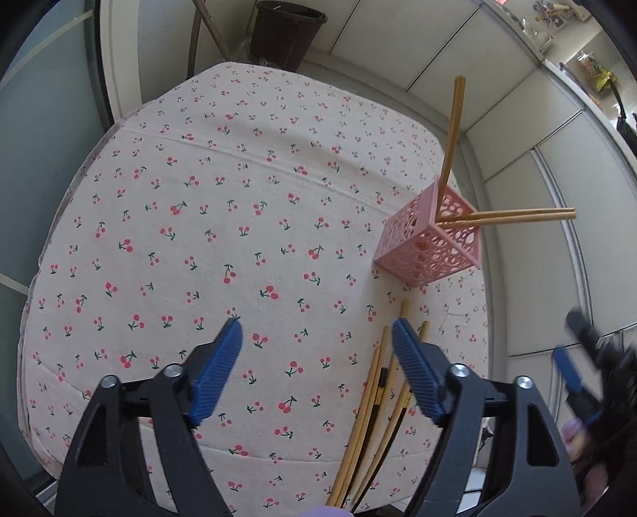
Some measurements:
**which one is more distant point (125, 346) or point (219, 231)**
point (219, 231)

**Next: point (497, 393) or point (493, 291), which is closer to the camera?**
point (497, 393)

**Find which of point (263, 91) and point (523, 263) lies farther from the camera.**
point (523, 263)

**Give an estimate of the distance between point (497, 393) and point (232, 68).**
51.9 centimetres

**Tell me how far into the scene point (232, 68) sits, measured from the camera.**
32.2 centimetres

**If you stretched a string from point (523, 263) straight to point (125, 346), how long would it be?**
100.0 centimetres

